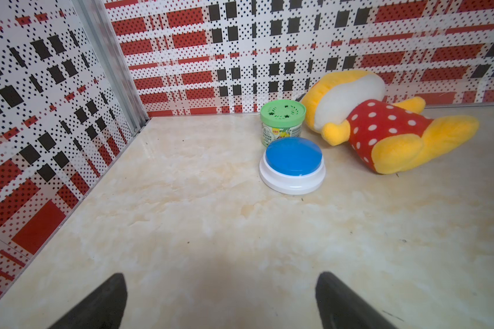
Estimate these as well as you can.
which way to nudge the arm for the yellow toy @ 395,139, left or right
right

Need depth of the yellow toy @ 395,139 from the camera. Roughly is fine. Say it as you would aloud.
two hundred seventeen millimetres

